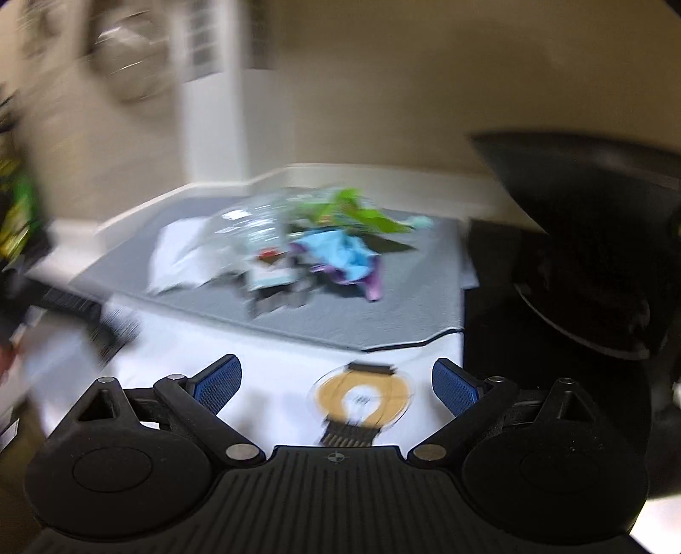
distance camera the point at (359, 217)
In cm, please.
30.4 centimetres
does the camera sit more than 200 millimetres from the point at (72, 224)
yes
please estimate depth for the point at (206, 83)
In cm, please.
44.7 centimetres
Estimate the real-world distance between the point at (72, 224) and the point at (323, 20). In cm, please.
62.6 centimetres
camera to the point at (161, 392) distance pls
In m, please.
0.078 metres
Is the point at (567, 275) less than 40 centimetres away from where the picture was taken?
yes
